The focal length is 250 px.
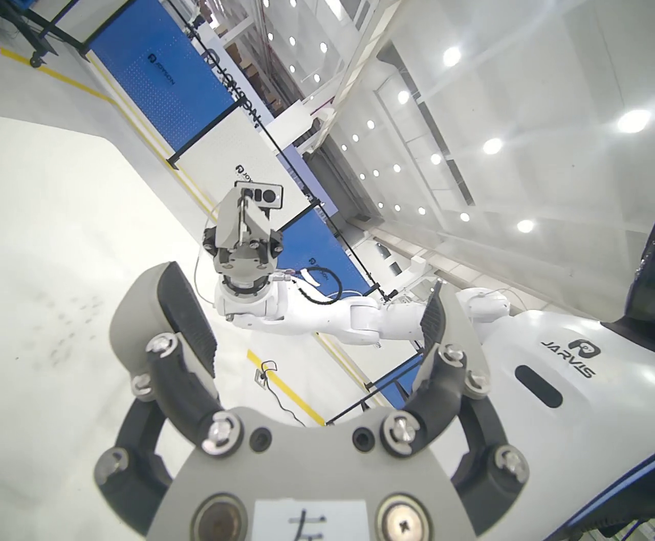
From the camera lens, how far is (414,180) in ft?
22.45

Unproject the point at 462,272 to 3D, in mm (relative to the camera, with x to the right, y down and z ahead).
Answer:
(3996, 30, 6659)

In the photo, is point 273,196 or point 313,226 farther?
point 313,226

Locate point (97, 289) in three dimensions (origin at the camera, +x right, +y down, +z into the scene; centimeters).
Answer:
(-30.1, 2.5, 32.0)

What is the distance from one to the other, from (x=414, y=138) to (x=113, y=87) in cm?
595.8

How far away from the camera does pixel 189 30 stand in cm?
240.9

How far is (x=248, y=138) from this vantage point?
281.4cm

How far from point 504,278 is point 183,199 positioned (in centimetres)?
715.9

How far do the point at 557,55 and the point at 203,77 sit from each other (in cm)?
506.6

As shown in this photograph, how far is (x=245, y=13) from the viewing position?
6359mm

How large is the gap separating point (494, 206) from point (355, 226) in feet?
12.68

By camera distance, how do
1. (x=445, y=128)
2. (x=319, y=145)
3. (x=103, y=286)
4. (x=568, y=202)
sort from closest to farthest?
(x=103, y=286) < (x=568, y=202) < (x=445, y=128) < (x=319, y=145)

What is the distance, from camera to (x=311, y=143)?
7965 millimetres

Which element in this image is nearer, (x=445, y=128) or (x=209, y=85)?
(x=209, y=85)

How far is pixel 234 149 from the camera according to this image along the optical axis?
112.07 inches

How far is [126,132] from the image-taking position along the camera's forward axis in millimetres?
2279

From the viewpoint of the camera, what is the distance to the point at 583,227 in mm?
4270

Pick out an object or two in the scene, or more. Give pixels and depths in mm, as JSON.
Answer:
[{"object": "key", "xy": [241, 204], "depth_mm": 221}]
